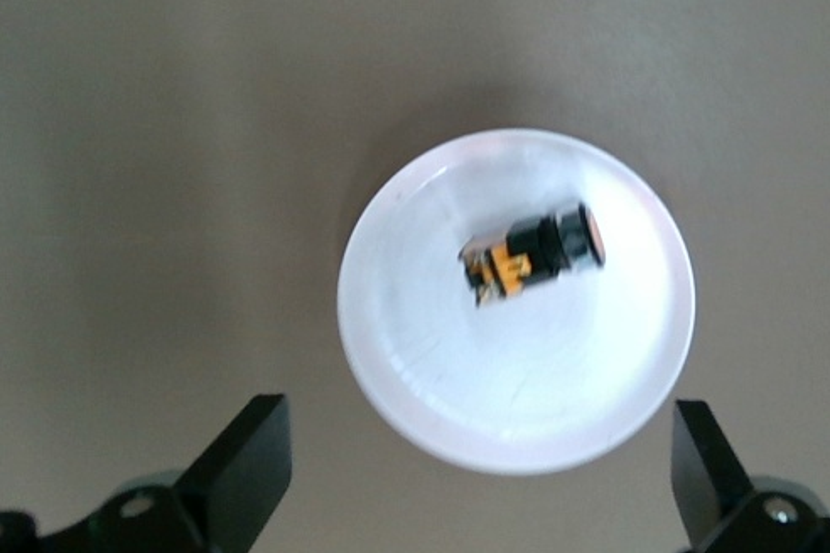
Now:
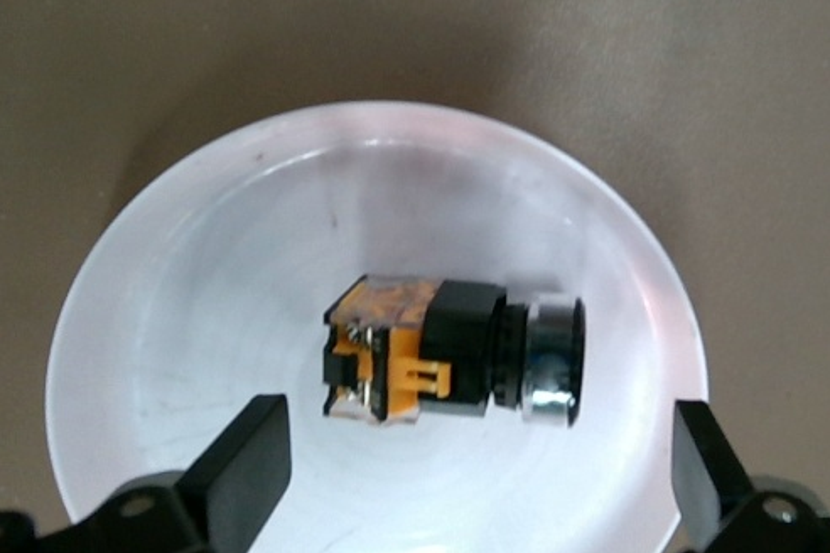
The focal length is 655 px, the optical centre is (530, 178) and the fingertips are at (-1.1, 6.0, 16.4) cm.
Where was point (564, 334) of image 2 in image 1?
[576, 222]
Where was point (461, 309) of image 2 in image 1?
[523, 229]
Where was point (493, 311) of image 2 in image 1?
[540, 224]
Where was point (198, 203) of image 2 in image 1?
[378, 233]
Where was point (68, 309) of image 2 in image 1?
[341, 308]
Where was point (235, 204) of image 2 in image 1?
[396, 226]
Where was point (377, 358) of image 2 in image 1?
[490, 267]
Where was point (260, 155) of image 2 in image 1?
[398, 196]
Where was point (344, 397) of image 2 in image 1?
[483, 293]
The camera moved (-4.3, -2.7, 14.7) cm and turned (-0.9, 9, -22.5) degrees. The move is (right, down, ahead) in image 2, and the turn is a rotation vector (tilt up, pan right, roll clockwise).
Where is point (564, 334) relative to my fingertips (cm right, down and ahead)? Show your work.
Same point in image 1: (576, 222)
Lens distortion: small
Corrected for the turn = (576, 222) rotated by (0.9, -9, 22.5) degrees = (457, 206)
Shift in y = 206 - 334 = -128 px
Pixels from centre = 206 - 178 = 28 px
Depth = (focal length · move down - pixels from centre · move ahead) / shift = (655 · (-2.7) - 28 · 14.7) / (-128) = (-1768.5 - 411.6) / (-128) = -2180.1 / (-128) = 17.0 cm
Right of the camera = (x - centre x) · depth / focal length = (564 - 530) · 17.0 / 655 = 0.9 cm
Down from the camera = (y - centre y) · depth / focal length = (334 - 178) · 17.0 / 655 = 4.0 cm
Offset = (right, down, depth) - fingertips = (0.9, 4.0, 17.0) - (-1.1, 6.0, 16.4) = (2.0, -2.0, 0.6) cm
Is that point where the fingertips would close? maybe
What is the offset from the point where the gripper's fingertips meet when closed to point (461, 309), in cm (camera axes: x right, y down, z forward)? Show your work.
Same point in image 1: (523, 229)
Lens distortion: small
Corrected for the turn = (523, 229) rotated by (0.9, -9, 22.5) degrees = (404, 193)
Shift in y = 193 - 309 = -116 px
Pixels from centre = 193 - 178 = 15 px
Depth = (focal length · move down - pixels from centre · move ahead) / shift = (655 · (-2.7) - 15 · 14.7) / (-116) = (-1768.5 - 220.5) / (-116) = -1989 / (-116) = 17.1 cm
Right of the camera = (x - centre x) · depth / focal length = (461 - 530) · 17.1 / 655 = -1.8 cm
Down from the camera = (y - centre y) · depth / focal length = (309 - 178) · 17.1 / 655 = 3.4 cm
Offset = (right, down, depth) - fingertips = (-1.8, 3.4, 17.1) - (-1.1, 6.0, 16.4) = (-0.7, -2.6, 0.7) cm
Is that point where the fingertips would close? no
